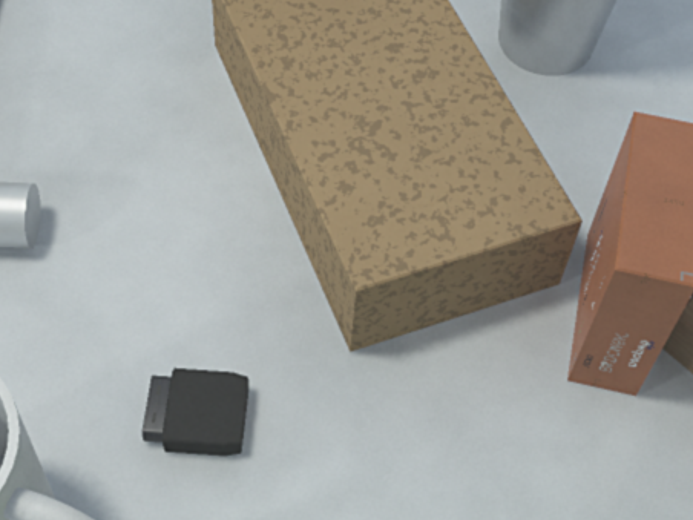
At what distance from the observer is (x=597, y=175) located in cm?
51.9

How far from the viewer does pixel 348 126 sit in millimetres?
467

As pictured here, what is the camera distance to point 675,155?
421 mm

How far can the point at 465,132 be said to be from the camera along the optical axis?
1.534 feet

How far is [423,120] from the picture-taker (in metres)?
0.470

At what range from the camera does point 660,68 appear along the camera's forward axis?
55.6 cm

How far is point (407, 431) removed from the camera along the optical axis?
447 mm

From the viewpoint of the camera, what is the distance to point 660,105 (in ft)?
1.782

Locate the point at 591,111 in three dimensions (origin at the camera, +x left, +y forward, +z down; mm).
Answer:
(-113, 539, -69)

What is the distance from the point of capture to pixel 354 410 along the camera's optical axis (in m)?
0.451
